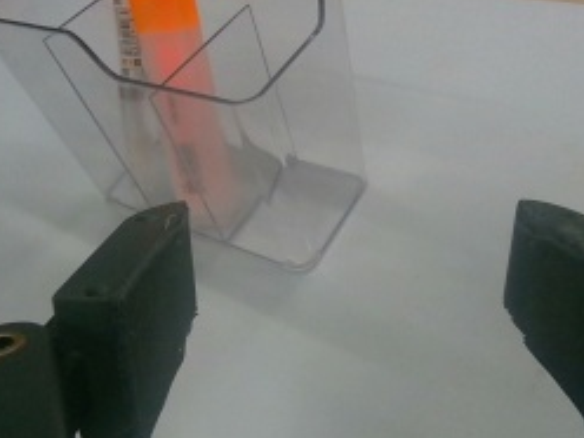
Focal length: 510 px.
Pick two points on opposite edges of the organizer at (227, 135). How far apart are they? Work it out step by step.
Physical size ≈ 13.1 cm
Edges: (44, 117), (355, 113)
Size in the image = √((355 - 44)² + (117 - 113)²) = 311 px
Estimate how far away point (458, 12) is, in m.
0.315
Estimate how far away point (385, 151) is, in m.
0.248
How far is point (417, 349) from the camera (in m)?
0.182
